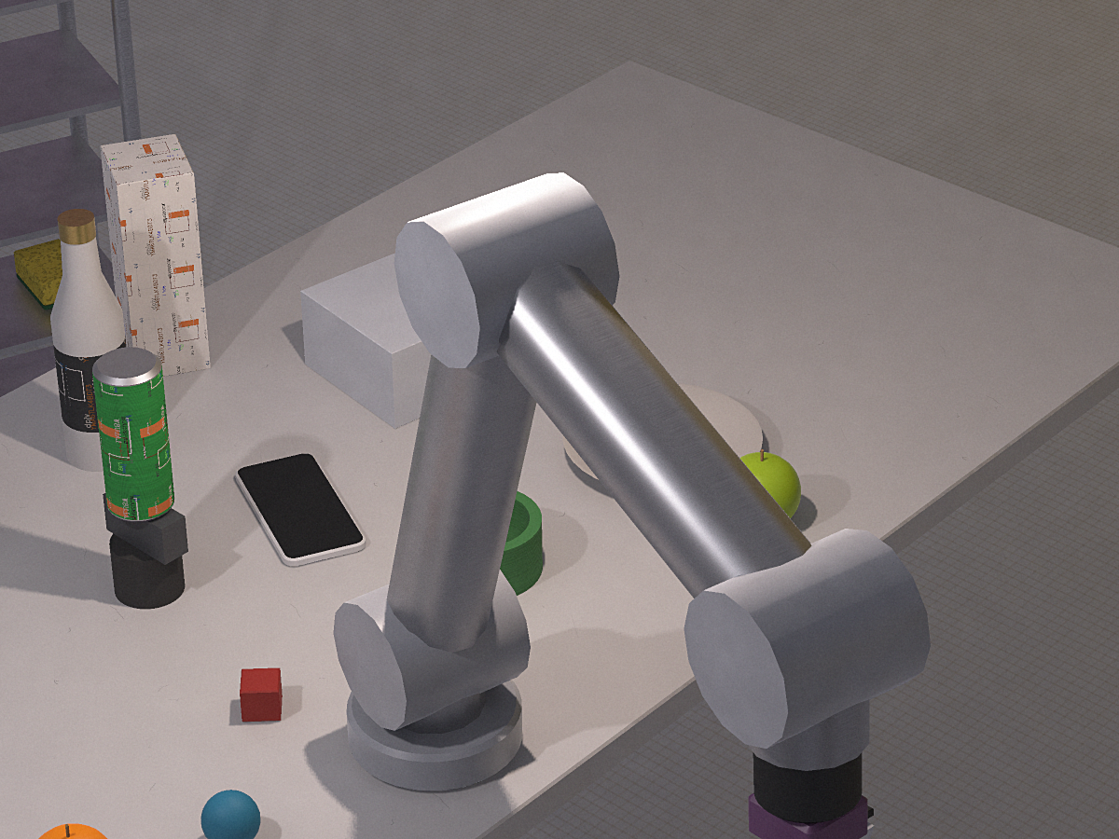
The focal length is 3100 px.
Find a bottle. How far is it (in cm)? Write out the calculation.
Pixel: (82, 335)
Edge pixels: (53, 344), (124, 336)
Size in the image = √((124 − 53)² + (344 − 336)²) = 71 px
True size ≈ 5.9 cm
Depth = focal length × true size ÷ size in the image = 3100 × 5.9 ÷ 71 = 257.6 cm
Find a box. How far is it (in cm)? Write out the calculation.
Pixel: (157, 250)
Edge pixels: (144, 139), (169, 374)
Size in the image = √((169 − 144)² + (374 − 139)²) = 236 px
True size ≈ 21.2 cm
Depth = focal length × true size ÷ size in the image = 3100 × 21.2 ÷ 236 = 278.5 cm
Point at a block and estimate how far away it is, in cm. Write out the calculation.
Pixel: (260, 694)
Edge pixels: (261, 668), (261, 721)
Size in the image = 721 − 668 = 53 px
True size ≈ 3.9 cm
Depth = focal length × true size ÷ size in the image = 3100 × 3.9 ÷ 53 = 228.1 cm
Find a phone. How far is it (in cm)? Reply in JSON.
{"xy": [300, 510], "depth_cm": 256.7}
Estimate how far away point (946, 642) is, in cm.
354.5
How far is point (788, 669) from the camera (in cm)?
178.3
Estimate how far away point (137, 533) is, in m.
2.448
